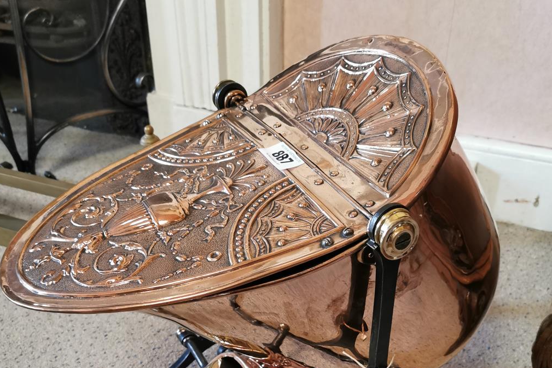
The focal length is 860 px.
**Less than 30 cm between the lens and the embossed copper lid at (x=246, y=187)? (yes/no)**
No.

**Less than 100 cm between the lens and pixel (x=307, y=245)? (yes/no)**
Yes.

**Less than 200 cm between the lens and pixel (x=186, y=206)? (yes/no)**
Yes.

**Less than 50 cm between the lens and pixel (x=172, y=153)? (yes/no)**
No.

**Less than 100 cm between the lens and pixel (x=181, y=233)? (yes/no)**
Yes.

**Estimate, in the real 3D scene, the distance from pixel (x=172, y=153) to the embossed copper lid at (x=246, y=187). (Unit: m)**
The estimated distance from the embossed copper lid at (x=246, y=187) to pixel (x=172, y=153) is 0.113 m.

